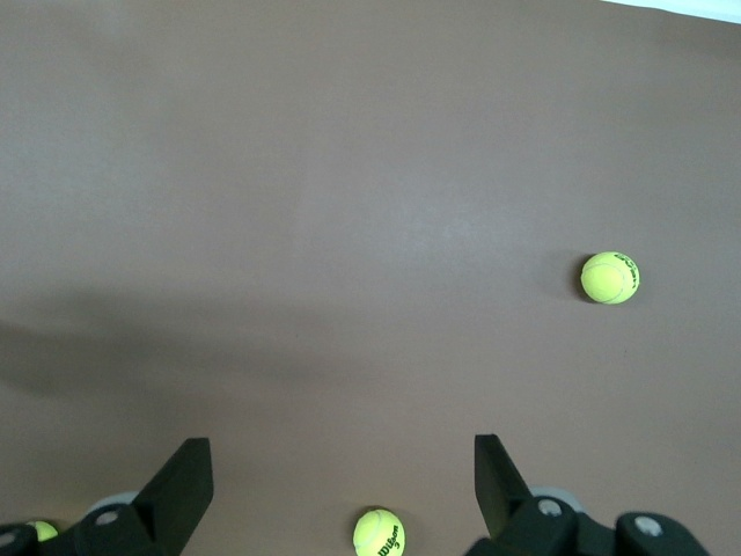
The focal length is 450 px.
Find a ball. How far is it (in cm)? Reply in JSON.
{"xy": [610, 278], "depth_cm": 54.5}
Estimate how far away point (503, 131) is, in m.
0.589
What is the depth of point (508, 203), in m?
0.594
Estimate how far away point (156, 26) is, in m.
0.579
